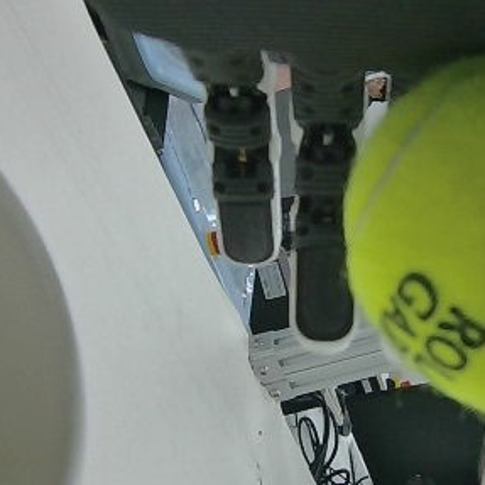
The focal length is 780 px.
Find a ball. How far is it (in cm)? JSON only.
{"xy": [435, 188], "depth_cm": 9.5}
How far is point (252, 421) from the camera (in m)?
0.659
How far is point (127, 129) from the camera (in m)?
0.551
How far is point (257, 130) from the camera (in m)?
0.176
